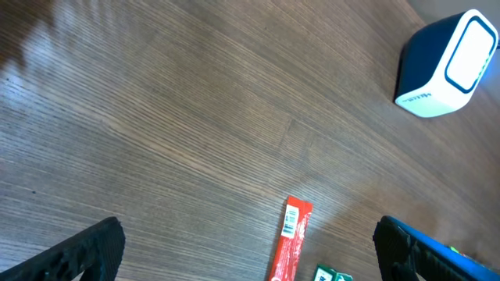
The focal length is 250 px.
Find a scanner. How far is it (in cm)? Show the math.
Location: (445, 66)
Endpoints: (408, 41), (479, 81)
Size in pixels = sqrt((479 - 408)^2 + (81 - 41)^2) = 81 px
Physical size: about 10.7 cm
Distance from the camera = focal length * physical size / size in pixels = 250 * 10.7 / 81 = 33.0 cm
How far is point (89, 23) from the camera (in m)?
0.203
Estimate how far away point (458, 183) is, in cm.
44.7
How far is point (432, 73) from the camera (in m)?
0.321
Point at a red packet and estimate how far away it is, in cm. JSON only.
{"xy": [291, 243], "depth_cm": 27.3}
